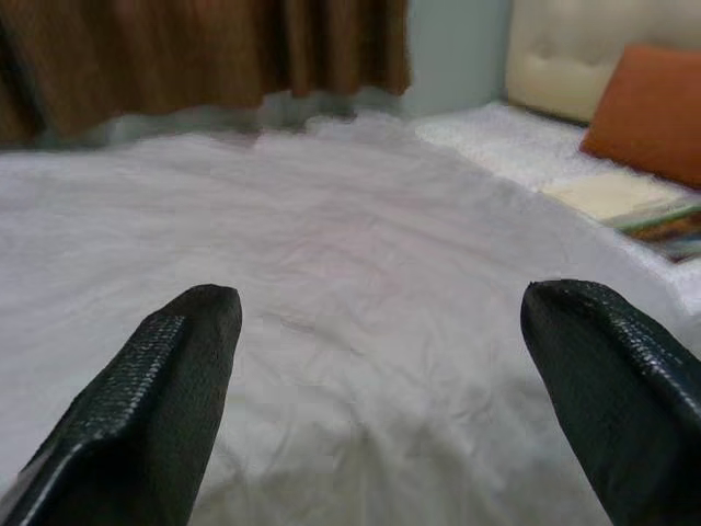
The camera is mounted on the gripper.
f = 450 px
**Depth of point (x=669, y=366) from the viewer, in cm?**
6.3 centimetres

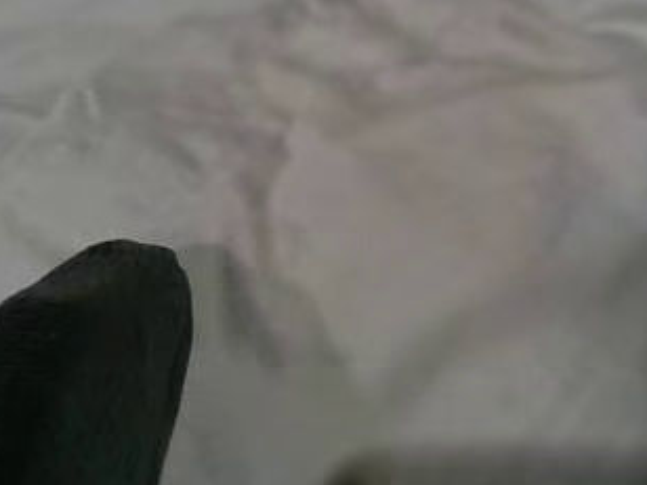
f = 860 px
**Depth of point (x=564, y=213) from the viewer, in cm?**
10.7 centimetres

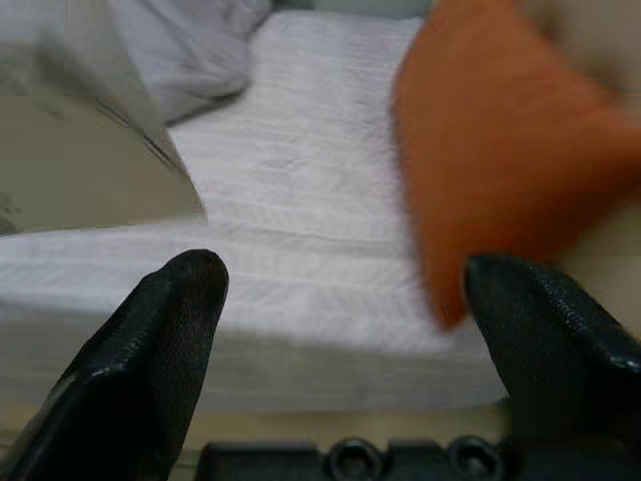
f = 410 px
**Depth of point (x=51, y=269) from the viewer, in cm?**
42.2 centimetres

